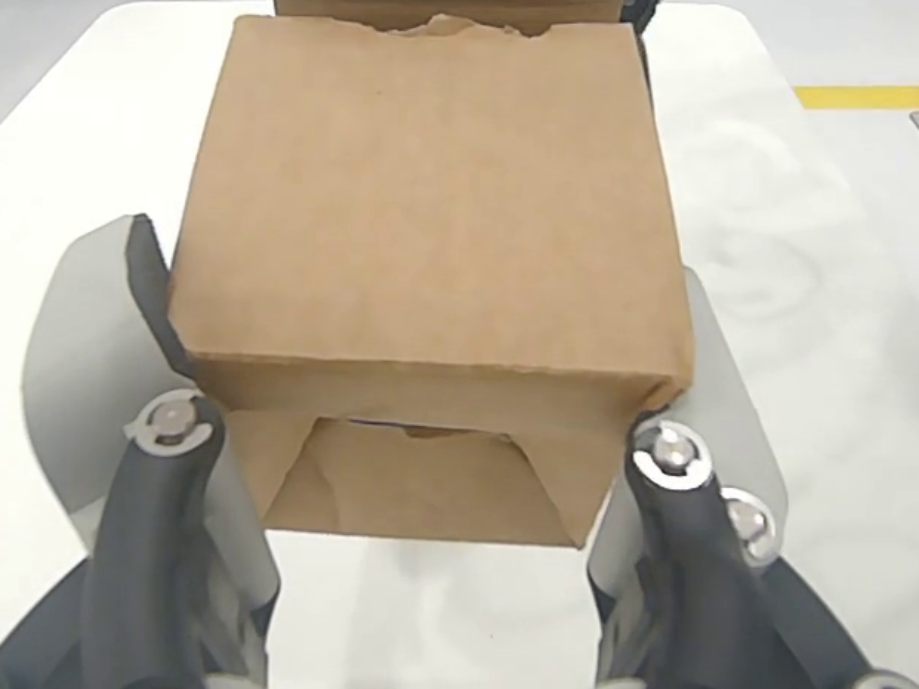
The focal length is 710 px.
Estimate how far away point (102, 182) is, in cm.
46.9
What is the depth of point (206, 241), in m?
0.109
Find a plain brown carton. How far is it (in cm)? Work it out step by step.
Location: (432, 290)
Opposite edges: (181, 231), (678, 247)
Size in the image = √((678 − 181)² + (247 − 231)²) = 497 px
Real size ≈ 7.7 cm
Distance from the camera = focal length × real size / size in the image = 710 × 7.7 / 497 = 11.0 cm
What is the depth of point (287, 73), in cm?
12.4
